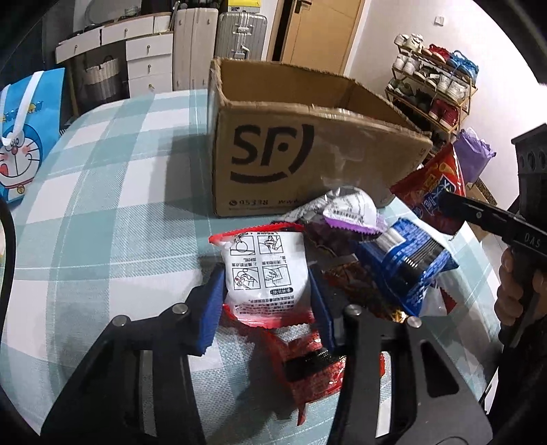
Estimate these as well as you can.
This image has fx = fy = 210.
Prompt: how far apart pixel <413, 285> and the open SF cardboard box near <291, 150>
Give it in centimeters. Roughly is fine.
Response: 12

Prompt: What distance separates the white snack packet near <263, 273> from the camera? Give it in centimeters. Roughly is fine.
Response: 11

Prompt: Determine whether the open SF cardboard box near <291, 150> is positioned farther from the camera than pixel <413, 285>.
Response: yes

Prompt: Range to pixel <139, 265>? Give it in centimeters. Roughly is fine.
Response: 14

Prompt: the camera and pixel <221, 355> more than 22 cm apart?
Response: no

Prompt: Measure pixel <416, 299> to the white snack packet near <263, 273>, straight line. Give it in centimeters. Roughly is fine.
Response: 9

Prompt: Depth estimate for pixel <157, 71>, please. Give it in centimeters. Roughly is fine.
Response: 113

